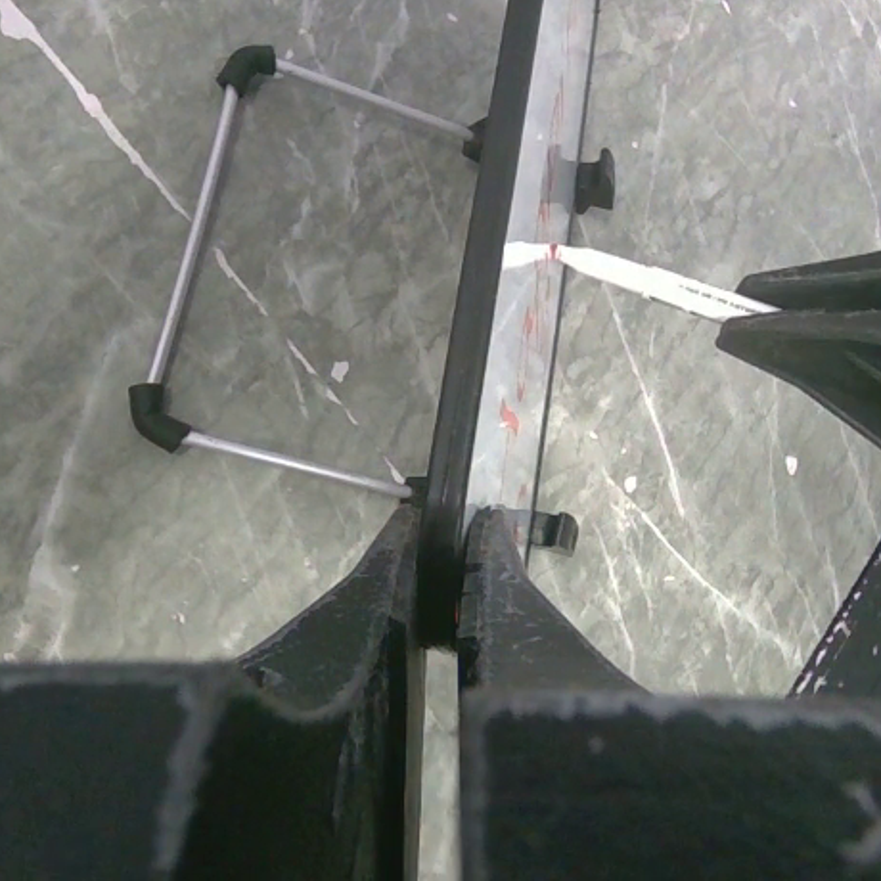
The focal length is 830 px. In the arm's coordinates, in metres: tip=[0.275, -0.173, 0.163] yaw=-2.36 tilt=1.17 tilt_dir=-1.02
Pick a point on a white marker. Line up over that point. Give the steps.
White marker: pixel (659, 286)
Spot straight below the gripper: (254, 564)
Error right in the image ≈ 0.088 m
Error up in the image ≈ 0.080 m
Image right, in the arm's axes = (cos(yaw), sin(yaw)) = (cos(-2.36), sin(-2.36)) = (-0.710, -0.704)
Image up, in the arm's axes = (-sin(yaw), cos(yaw)) = (0.704, -0.710)
Move = error right · image right + error up · image up = 0.088 · (-0.710, -0.704) + 0.080 · (0.704, -0.710) = (-0.006, -0.119) m
Goal = tip + move = (0.275, -0.173) + (-0.006, -0.119) = (0.269, -0.292) m
Length of the move = √((-0.006)² + (-0.119)²) = 0.119 m
Lined up to begin with (within 0.02 m)? 0.119 ≥ 0.02, so no
